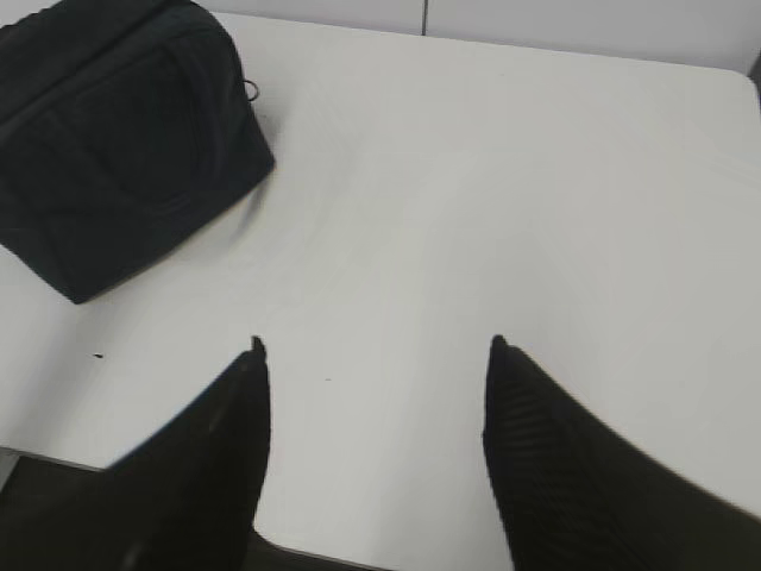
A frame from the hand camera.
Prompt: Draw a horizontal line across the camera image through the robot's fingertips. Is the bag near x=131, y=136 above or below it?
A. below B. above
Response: B. above

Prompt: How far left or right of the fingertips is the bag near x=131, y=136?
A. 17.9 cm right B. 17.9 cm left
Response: B. 17.9 cm left

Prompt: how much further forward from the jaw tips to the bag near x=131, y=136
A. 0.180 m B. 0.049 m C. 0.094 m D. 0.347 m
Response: D. 0.347 m

